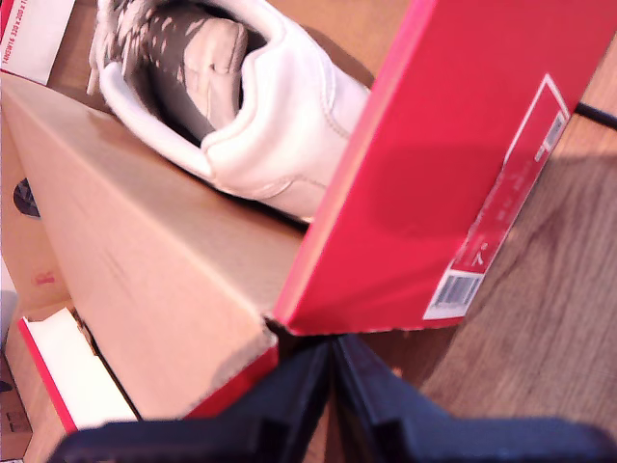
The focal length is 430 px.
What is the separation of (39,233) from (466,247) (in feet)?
1.155

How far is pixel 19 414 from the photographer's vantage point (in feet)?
1.462

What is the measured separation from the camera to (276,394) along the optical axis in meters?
0.088

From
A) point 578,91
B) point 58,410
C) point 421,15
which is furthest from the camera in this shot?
point 58,410

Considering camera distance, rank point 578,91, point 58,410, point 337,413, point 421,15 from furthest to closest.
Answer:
point 58,410 > point 578,91 > point 337,413 > point 421,15

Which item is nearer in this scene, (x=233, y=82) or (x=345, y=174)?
(x=345, y=174)

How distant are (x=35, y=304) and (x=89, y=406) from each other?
0.128 metres

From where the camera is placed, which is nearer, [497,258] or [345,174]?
[345,174]

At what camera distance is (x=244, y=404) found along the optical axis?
0.277ft

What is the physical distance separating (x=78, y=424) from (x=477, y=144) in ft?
1.031

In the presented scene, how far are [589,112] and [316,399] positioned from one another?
14.7cm

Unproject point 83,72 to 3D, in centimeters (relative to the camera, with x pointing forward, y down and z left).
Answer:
(34.4, -13.2, 18.5)

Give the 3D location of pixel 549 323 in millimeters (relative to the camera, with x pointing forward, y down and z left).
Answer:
(164, 31, -86)

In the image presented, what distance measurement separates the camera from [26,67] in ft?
1.036

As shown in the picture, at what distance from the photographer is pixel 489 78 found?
11.0 centimetres

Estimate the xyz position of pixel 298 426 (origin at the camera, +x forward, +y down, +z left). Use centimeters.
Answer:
(8.0, 3.4, 0.4)

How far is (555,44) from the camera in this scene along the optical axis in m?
0.128

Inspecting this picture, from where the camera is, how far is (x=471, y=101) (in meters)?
0.109

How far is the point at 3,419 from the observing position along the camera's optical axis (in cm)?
43.0

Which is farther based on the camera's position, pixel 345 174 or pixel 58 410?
pixel 58 410

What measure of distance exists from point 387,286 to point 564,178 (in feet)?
0.317

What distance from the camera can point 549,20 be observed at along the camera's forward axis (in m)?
0.119

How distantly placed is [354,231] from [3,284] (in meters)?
0.572
